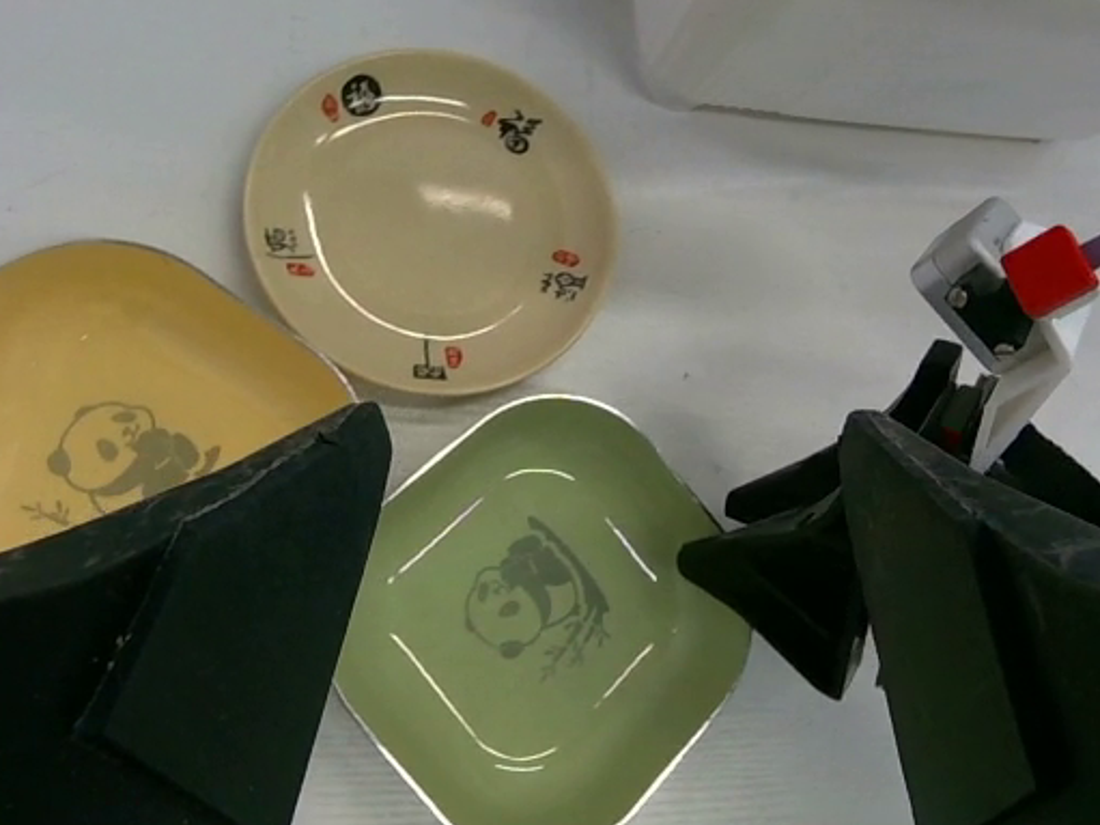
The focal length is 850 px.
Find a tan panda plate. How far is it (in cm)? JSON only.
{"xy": [128, 378], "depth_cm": 30.0}
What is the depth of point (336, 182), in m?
0.346
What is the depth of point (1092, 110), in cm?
43.5
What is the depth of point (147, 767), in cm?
7.9
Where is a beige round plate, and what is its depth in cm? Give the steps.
Location: (429, 205)
Opposite edges: (244, 222), (614, 222)
Apparent span = 614 - 244 = 370 px
True span: about 15.1 cm
Depth = focal length * true span / apparent span = 850 * 15.1 / 370 = 34.7 cm
